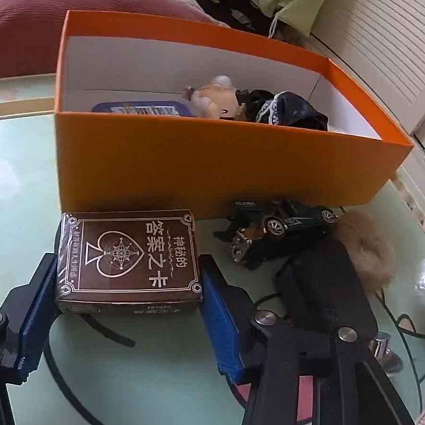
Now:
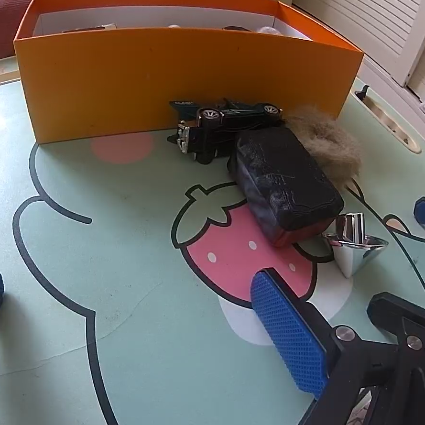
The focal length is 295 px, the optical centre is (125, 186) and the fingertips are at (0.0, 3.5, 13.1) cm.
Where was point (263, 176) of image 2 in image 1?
[318, 308]
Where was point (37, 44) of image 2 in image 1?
[82, 119]
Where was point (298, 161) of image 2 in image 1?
[348, 287]
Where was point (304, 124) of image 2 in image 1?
[355, 234]
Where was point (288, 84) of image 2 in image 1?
[343, 179]
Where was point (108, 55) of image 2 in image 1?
[166, 142]
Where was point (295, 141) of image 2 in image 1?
[346, 258]
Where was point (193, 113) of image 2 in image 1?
[256, 220]
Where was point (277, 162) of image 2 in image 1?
[331, 290]
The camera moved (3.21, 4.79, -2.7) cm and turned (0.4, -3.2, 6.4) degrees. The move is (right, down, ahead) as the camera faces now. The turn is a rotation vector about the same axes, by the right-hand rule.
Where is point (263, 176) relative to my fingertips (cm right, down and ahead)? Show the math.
Match in image 1: (318, 308)
Lens distortion: too large to triangulate
Estimated depth ≈ 12.0 cm
Right of the camera ≈ 6.1 cm
Down from the camera ≈ -0.4 cm
From the fingertips = (right, down, depth) - fingertips = (6.1, -0.4, 12.0) - (0.0, 3.5, 13.1) = (6.1, -3.9, -1.1) cm
Between the fingers? no
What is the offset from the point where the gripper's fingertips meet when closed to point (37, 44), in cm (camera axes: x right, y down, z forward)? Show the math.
Match in image 1: (82, 119)
Lens distortion: too large to triangulate
Estimated depth ≈ 12.4 cm
Right of the camera ≈ -4.2 cm
Down from the camera ≈ -6.8 cm
From the fingertips = (right, down, depth) - fingertips = (-4.2, -6.8, 12.4) - (0.0, 3.5, 13.1) = (-4.2, -10.3, -0.7) cm
Between the fingers? no
